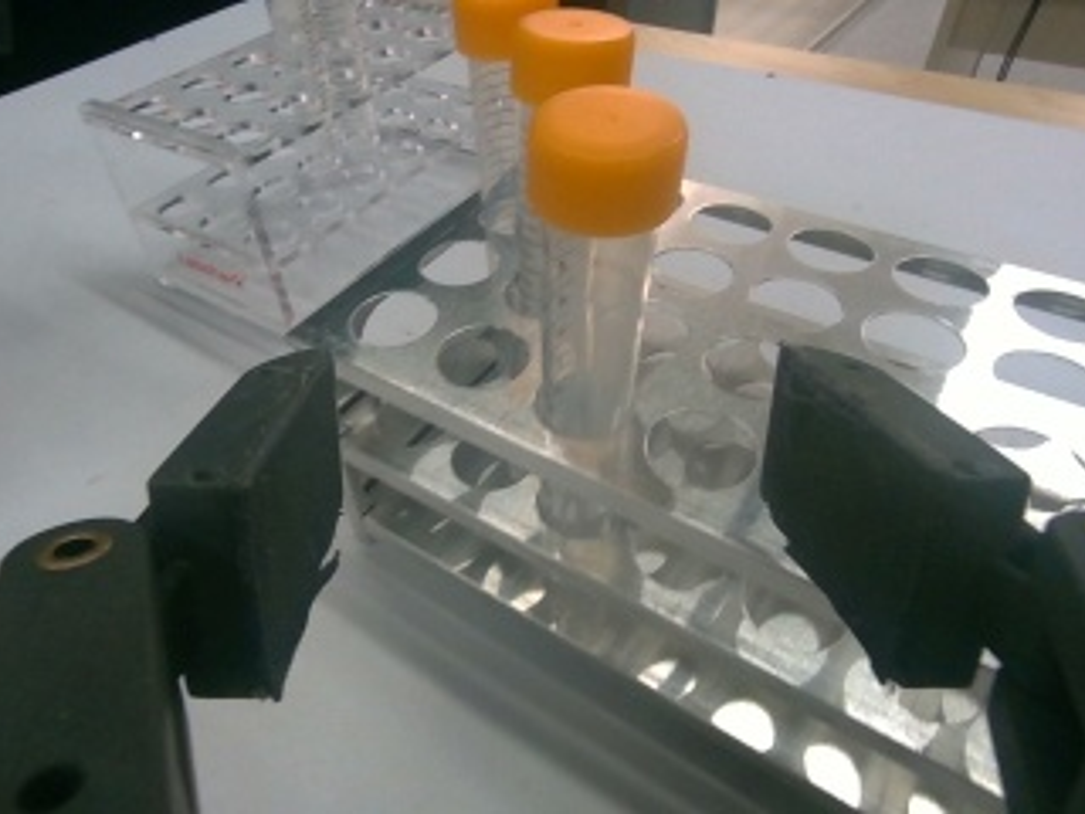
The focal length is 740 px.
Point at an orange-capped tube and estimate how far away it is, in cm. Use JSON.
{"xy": [608, 130], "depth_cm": 9.1}
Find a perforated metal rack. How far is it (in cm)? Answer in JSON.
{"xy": [618, 540], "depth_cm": 14.8}
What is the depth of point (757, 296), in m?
0.157
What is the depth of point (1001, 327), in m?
0.143
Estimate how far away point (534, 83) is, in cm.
12.2
